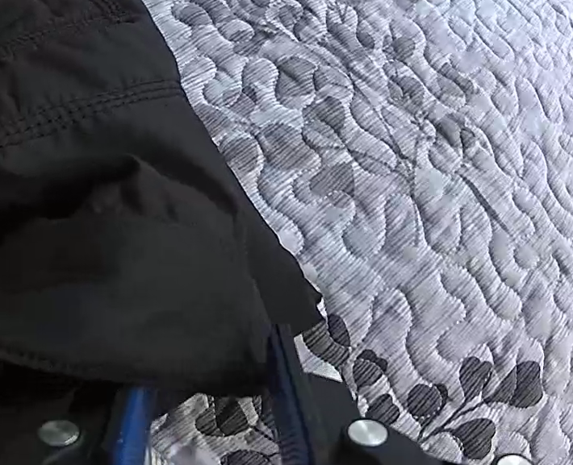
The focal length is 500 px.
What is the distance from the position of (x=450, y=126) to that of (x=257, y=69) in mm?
110

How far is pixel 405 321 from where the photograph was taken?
221 millimetres

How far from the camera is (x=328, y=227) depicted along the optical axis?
23.0 centimetres

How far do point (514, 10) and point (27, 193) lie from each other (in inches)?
13.13

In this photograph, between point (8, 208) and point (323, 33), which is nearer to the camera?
point (8, 208)

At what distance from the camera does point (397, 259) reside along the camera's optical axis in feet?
0.75

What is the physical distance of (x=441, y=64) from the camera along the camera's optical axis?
27.2 cm

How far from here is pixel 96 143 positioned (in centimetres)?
14.1

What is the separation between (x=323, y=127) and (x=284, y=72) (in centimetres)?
3.8

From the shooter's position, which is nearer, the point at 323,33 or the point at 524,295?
the point at 524,295

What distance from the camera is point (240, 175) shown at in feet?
0.76

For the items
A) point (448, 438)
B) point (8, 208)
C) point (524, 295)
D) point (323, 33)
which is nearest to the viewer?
point (8, 208)

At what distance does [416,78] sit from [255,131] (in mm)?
100

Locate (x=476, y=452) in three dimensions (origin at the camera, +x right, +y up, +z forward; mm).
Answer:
(93, -103, 207)

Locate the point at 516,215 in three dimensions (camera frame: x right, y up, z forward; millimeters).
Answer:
(126, 8, 248)

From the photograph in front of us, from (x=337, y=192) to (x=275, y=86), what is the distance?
6.6 centimetres

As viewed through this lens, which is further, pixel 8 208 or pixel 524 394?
pixel 524 394

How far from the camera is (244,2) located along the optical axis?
0.27 meters

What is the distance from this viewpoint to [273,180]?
0.771 ft

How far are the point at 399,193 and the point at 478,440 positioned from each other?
0.13 meters

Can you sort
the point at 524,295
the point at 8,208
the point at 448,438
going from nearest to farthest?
the point at 8,208 → the point at 448,438 → the point at 524,295

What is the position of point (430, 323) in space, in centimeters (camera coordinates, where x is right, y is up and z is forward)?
(6.8, -4.2, 22.3)

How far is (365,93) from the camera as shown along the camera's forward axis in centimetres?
25.7
